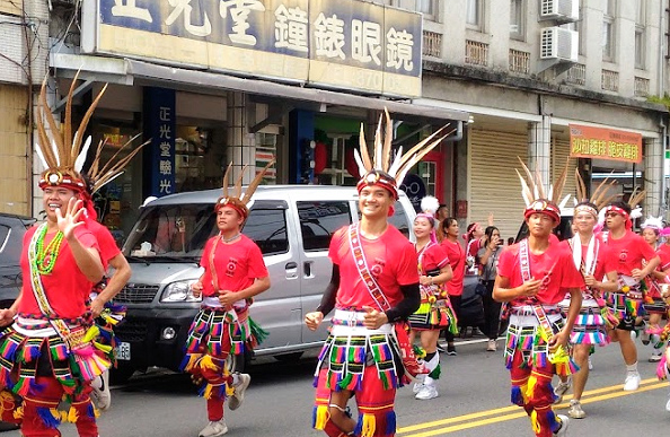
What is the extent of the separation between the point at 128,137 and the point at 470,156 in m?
9.05

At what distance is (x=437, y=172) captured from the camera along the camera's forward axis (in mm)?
23300

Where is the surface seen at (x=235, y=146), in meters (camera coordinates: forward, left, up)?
(17.45, 1.62, 1.17)

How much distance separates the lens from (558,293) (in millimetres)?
7372

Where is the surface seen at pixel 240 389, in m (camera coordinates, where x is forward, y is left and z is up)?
(8.61, 0.76, -1.37)

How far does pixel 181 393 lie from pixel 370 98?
8.41 metres

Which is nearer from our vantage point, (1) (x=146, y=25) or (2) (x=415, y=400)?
(2) (x=415, y=400)

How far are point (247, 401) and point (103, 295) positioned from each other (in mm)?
3990

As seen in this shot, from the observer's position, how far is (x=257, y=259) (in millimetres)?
8412

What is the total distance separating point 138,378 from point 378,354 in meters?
6.05

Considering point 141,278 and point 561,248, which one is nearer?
point 561,248

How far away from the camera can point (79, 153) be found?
21.7 ft

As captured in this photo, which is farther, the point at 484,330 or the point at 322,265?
the point at 484,330

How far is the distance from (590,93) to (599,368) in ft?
44.2

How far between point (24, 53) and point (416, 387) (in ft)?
24.1

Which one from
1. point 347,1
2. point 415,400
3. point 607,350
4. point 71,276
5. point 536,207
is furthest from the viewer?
point 347,1

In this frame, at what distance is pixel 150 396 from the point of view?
10377 mm

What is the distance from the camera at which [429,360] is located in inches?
405

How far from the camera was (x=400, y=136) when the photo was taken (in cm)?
2173

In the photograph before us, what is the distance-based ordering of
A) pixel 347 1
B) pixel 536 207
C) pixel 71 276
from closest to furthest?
pixel 71 276 → pixel 536 207 → pixel 347 1

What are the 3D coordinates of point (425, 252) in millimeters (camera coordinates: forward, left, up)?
(10801, -911, -340)

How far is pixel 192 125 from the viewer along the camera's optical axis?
60.0 feet

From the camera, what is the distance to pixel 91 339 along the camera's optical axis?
6.36 meters
